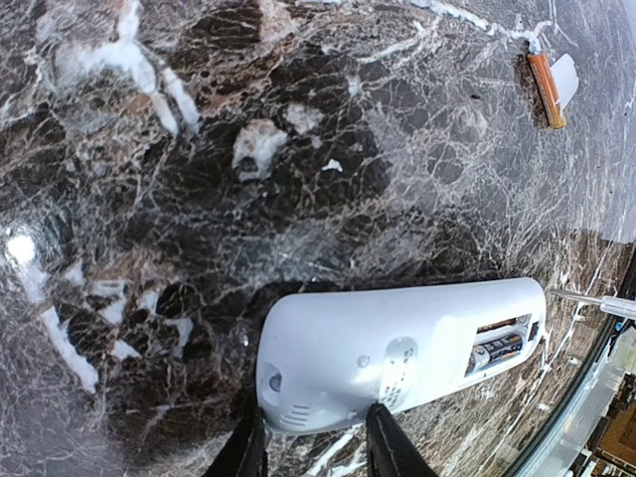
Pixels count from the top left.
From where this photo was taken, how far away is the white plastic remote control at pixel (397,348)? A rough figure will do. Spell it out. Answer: ninety millimetres
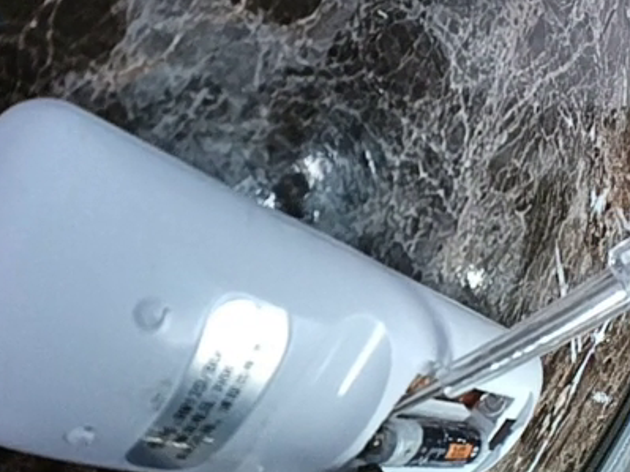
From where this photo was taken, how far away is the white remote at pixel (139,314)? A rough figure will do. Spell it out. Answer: fifty-six millimetres
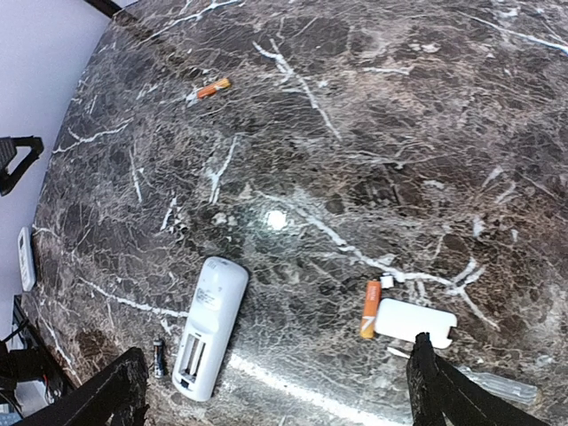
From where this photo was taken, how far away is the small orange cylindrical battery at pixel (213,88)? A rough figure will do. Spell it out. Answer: three hundred fifteen millimetres
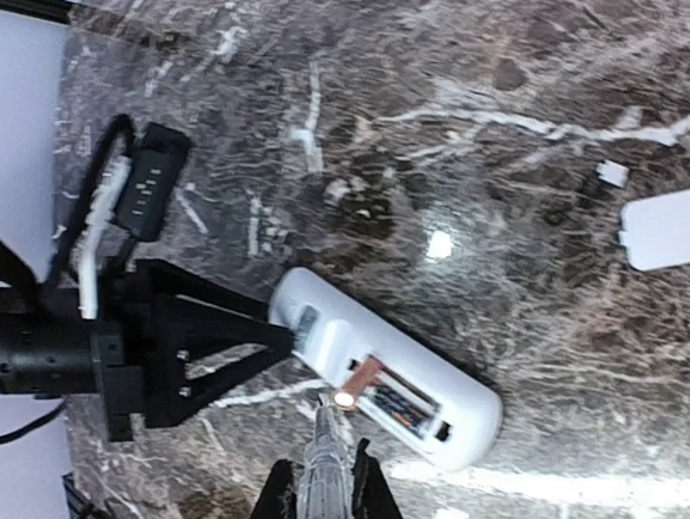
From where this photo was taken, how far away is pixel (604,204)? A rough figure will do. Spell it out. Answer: one hundred seventy-eight millimetres
